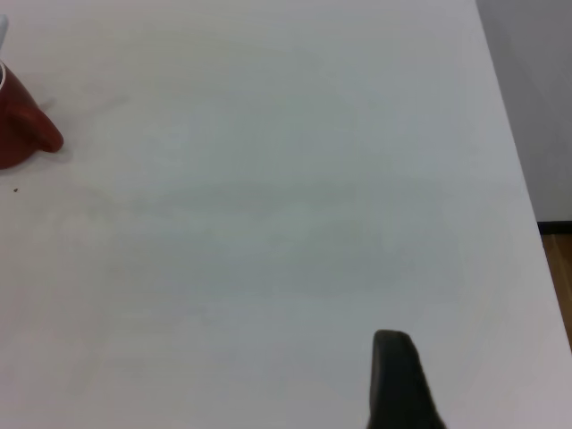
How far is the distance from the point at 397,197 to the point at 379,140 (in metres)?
0.057

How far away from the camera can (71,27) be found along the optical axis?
51.7 cm

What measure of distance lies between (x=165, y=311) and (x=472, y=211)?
0.253 metres

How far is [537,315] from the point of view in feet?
1.320

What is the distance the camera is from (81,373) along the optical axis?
370 mm

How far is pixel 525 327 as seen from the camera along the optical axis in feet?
1.304

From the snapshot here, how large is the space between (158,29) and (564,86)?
0.581 m

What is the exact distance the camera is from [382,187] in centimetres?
44.8

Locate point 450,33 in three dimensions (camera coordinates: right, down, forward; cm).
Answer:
(16.4, -18.1, 53.3)

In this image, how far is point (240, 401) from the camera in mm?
365

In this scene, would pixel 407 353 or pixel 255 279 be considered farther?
pixel 255 279

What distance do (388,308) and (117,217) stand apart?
218 millimetres

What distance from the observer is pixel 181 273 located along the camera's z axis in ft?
1.332

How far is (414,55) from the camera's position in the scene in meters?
0.518

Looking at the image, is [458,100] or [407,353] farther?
[458,100]

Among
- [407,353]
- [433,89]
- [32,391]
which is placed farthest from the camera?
[433,89]

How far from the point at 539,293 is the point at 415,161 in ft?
0.463

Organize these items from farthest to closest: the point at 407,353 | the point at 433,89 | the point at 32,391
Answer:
1. the point at 433,89
2. the point at 32,391
3. the point at 407,353

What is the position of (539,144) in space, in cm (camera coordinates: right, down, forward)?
(43.7, -12.7, 93.0)

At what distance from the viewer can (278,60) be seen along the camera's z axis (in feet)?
1.669

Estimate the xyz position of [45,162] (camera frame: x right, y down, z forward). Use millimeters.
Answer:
(-192, -46, 445)

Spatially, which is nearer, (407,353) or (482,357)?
(407,353)

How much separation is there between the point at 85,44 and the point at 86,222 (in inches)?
7.43
